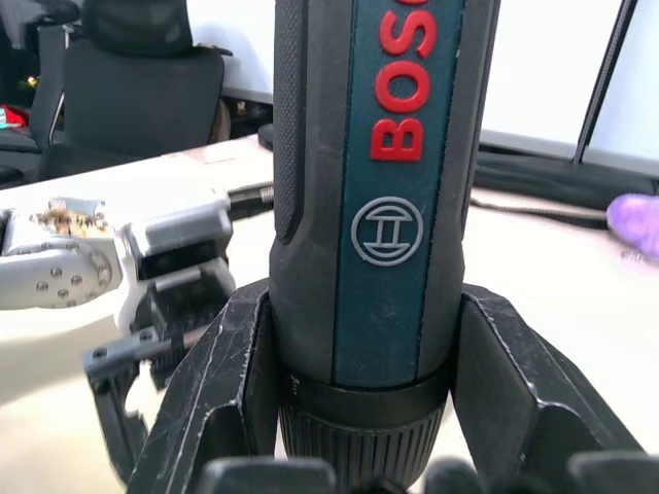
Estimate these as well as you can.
[INFO] depth to the point at (x=453, y=226) (centimetres): 6.8
[INFO] the point at (x=428, y=81) depth from viewpoint (centimetres): 6.0
[INFO] Euclidean distance the point at (x=319, y=77) to the point at (x=453, y=226) (centimetres): 3.2
[INFO] further back: the point at (x=319, y=77) or the point at (x=128, y=351): point at (x=128, y=351)
[INFO] the point at (x=305, y=337) vs the point at (x=198, y=242) nearer: point at (x=305, y=337)
